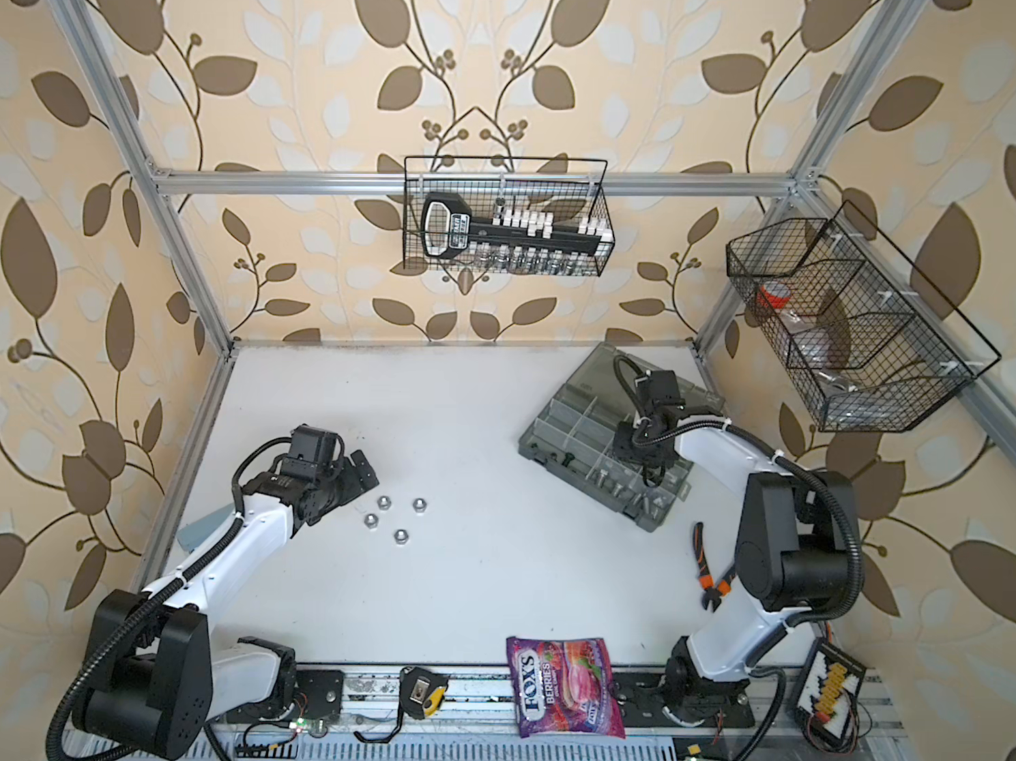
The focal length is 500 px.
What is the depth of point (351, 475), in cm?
79.1
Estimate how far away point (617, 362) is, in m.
0.827
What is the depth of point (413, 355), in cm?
122.5
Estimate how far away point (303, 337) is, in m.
1.259
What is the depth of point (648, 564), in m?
0.918
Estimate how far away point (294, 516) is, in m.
0.603
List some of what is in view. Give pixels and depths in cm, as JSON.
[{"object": "socket set on black rail", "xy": [508, 241], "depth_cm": 86.4}]
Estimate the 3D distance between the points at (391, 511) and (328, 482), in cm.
26.8
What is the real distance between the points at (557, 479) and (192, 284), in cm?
88.8
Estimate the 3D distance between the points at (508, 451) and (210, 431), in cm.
63.8
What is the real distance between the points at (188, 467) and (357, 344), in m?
0.471
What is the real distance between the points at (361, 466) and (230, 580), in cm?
33.2
